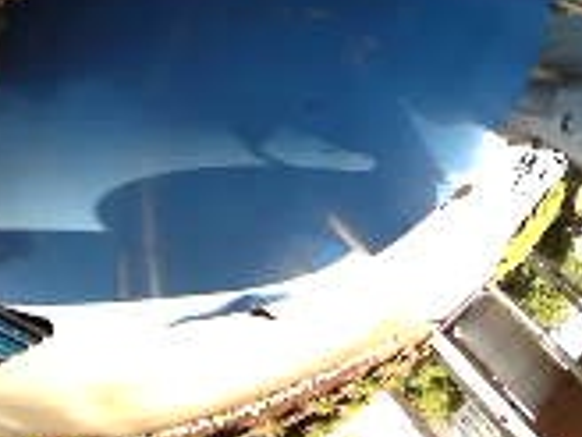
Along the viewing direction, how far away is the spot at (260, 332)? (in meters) 2.419 m.
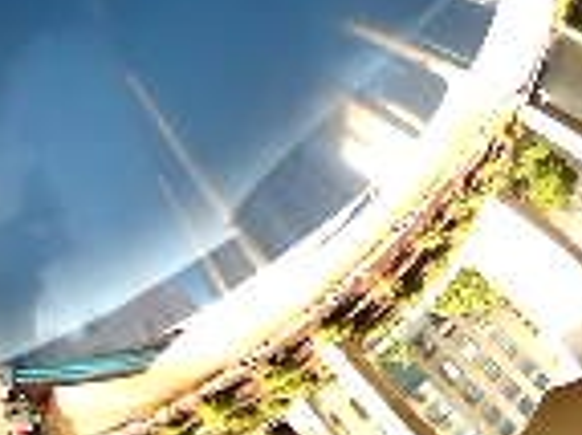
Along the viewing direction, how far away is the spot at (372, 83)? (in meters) 0.217 m.
